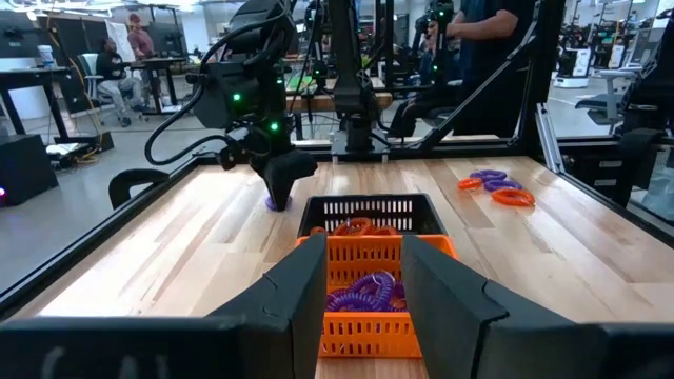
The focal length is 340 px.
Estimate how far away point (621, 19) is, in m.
3.529
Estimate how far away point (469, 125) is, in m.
0.960
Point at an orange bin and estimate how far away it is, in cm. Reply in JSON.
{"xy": [369, 335], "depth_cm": 26.9}
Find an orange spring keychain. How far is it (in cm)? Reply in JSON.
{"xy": [511, 196], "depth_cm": 55.9}
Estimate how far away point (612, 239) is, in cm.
43.0
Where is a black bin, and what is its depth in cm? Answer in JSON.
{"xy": [405, 212], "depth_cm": 45.6}
